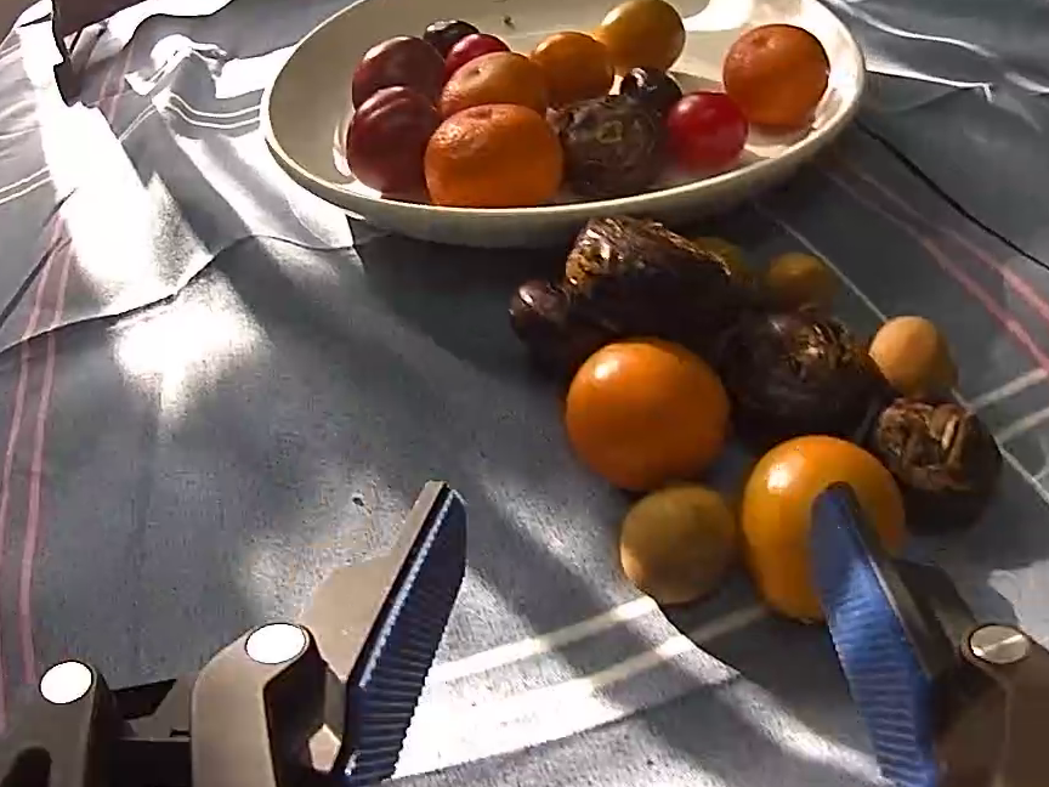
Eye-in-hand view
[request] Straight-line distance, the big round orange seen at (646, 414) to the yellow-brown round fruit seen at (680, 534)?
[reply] As the crow flies, the big round orange seen at (646, 414) to the yellow-brown round fruit seen at (680, 534) is 2.9 cm.
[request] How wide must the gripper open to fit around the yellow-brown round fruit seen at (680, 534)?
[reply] The real width of the yellow-brown round fruit seen at (680, 534) is roughly 2.5 cm.
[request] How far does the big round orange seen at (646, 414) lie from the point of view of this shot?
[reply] In camera coordinates, the big round orange seen at (646, 414) has a depth of 16.8 cm.
